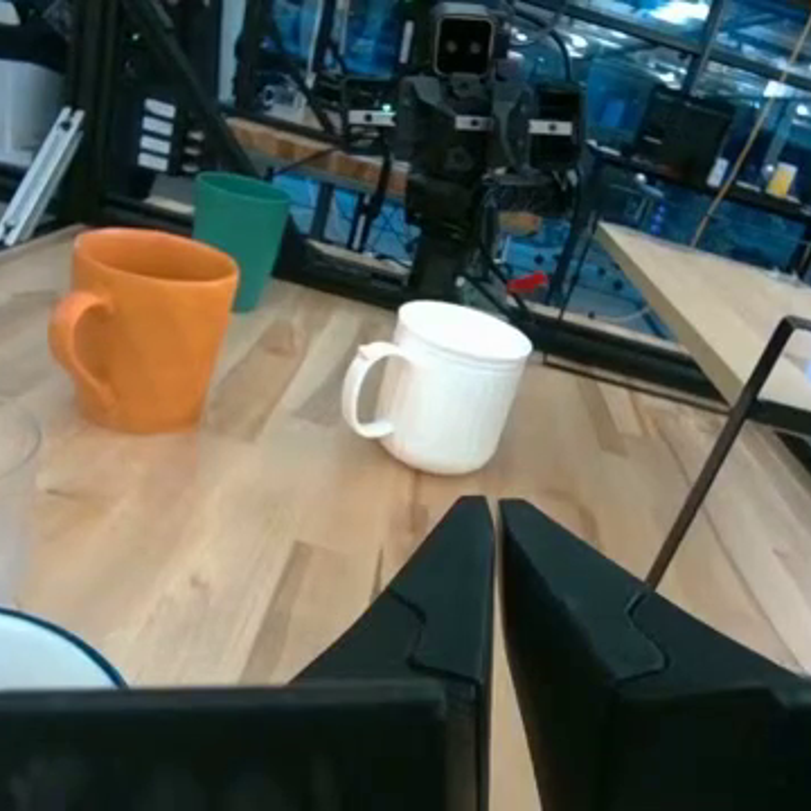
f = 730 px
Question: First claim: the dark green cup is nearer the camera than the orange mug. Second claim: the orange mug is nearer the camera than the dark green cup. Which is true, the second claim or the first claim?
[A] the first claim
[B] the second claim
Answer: B

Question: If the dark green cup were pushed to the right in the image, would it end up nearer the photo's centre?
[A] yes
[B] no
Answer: A

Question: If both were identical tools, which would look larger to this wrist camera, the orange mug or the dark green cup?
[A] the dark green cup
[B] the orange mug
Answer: B

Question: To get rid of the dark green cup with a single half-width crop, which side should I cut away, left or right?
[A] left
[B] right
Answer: A

